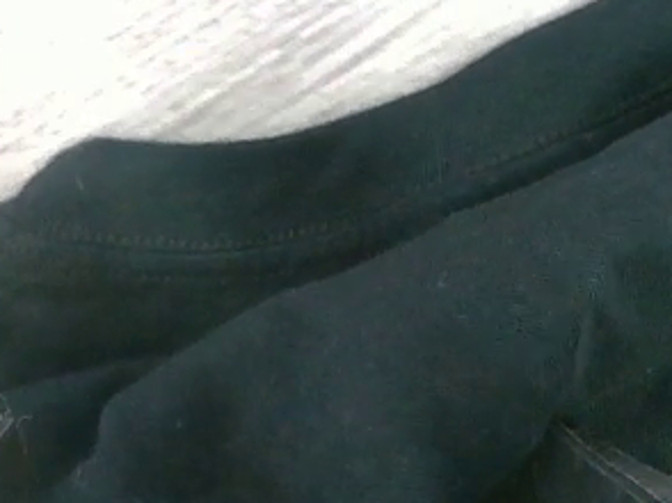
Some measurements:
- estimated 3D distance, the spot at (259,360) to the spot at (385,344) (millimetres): 22
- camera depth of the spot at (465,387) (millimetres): 143
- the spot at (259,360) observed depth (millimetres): 153
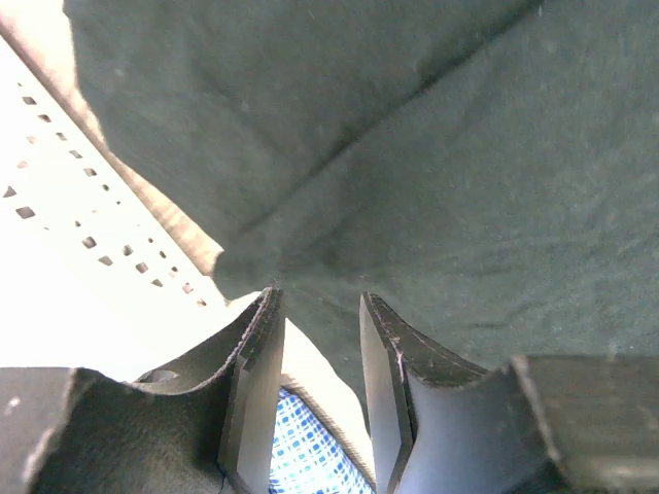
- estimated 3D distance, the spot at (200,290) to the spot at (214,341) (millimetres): 125
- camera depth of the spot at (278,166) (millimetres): 173
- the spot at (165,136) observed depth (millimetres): 193
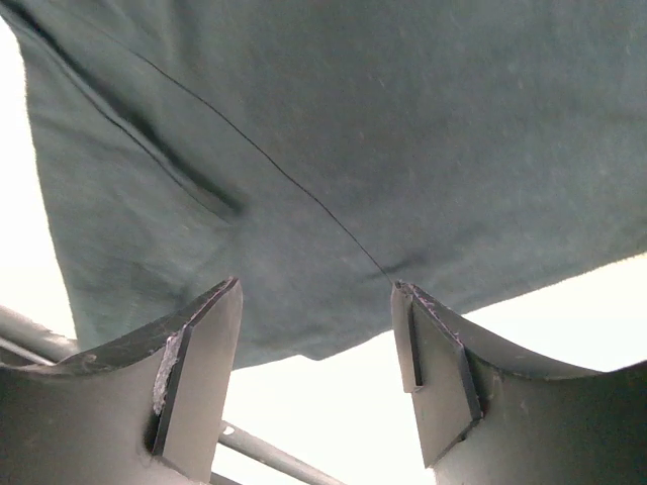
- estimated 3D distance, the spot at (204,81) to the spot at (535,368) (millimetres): 151
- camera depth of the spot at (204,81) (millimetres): 158
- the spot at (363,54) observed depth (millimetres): 161
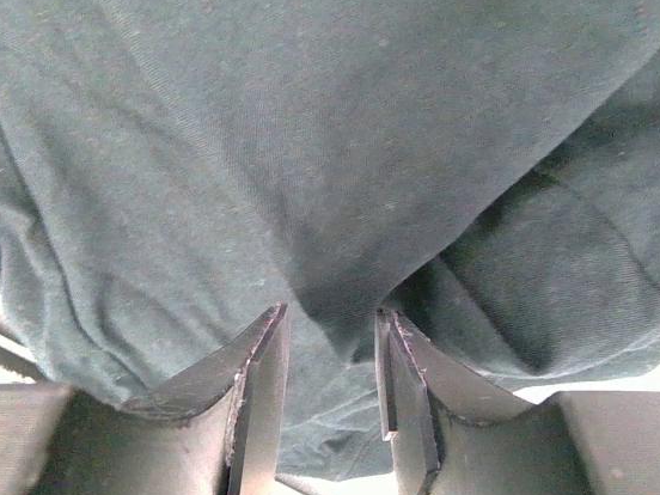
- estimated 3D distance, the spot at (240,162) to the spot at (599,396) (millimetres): 127
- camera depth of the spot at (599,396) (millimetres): 33
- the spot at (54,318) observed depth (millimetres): 219
